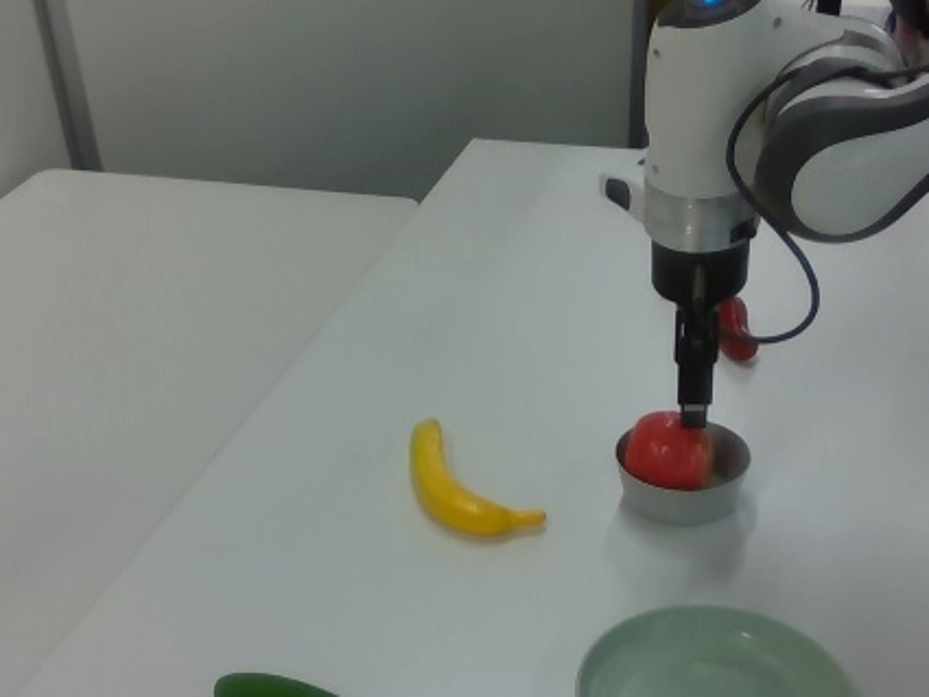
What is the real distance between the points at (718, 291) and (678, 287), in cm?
3.0
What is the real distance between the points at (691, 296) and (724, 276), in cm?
2.9
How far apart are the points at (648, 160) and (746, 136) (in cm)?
7.8
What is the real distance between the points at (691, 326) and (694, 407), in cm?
7.2
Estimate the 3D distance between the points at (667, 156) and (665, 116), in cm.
3.3
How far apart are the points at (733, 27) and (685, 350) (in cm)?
24.9
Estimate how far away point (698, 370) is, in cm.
104.5
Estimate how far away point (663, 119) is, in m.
0.94
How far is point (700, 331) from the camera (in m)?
1.05
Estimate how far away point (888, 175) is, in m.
0.84
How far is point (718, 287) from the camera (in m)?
1.03
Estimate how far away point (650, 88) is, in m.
0.94
